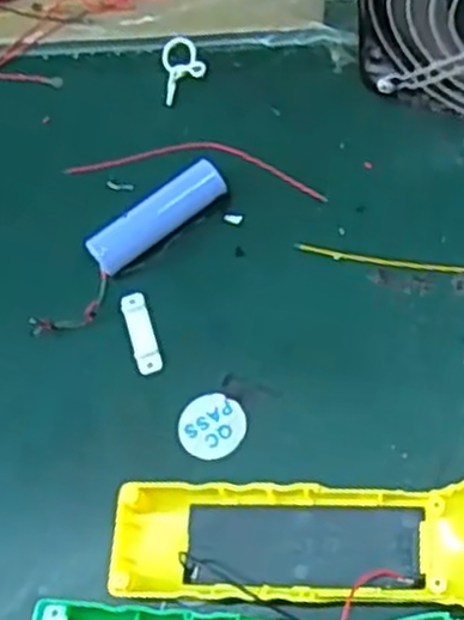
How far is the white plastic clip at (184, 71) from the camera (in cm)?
43.2
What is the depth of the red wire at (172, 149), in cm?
41.7
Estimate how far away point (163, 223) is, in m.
0.388
